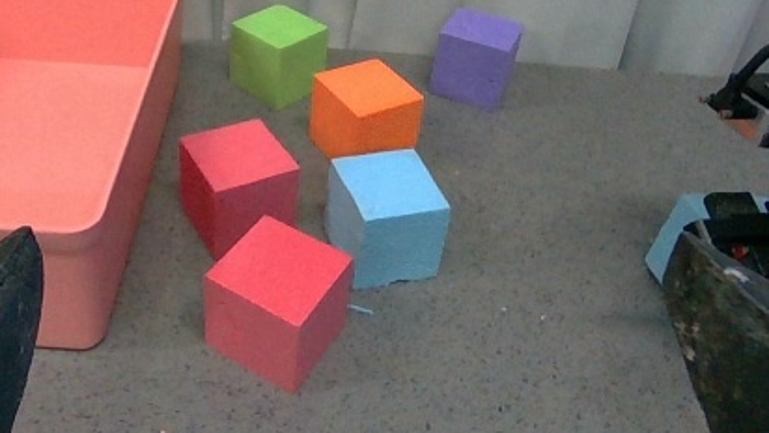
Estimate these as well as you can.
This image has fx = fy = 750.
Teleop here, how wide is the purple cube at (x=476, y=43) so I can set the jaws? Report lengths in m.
0.064

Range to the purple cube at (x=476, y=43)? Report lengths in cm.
63.0

